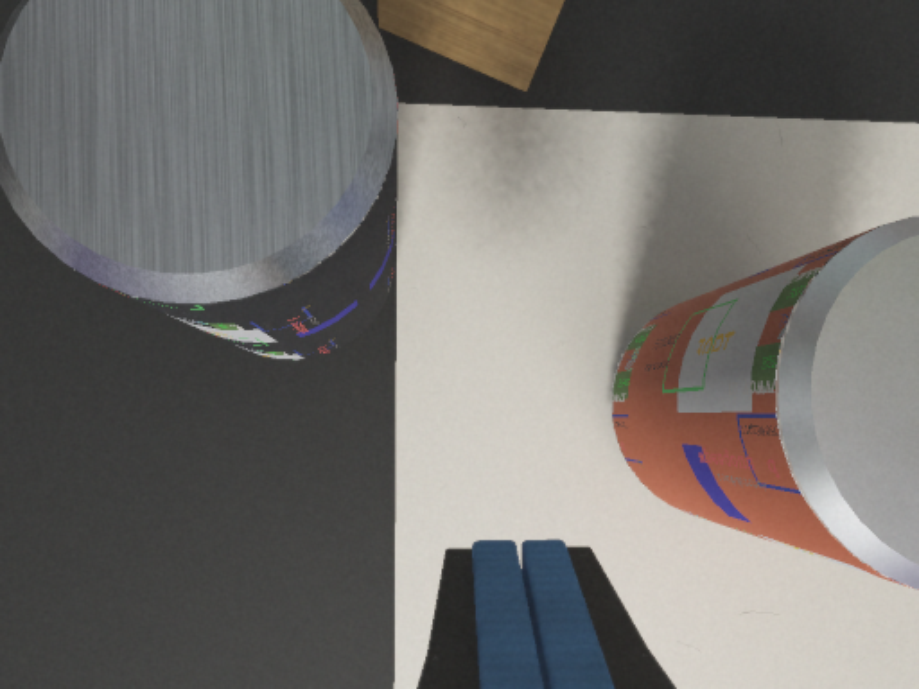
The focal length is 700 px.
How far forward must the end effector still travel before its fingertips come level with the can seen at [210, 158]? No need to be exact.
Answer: approximately 1 centimeter
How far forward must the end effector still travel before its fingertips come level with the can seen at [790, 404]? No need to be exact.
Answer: approximately 2 centimeters
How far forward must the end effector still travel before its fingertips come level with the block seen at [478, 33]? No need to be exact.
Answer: approximately 13 centimeters
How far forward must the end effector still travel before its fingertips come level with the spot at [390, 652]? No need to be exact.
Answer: approximately 10 centimeters
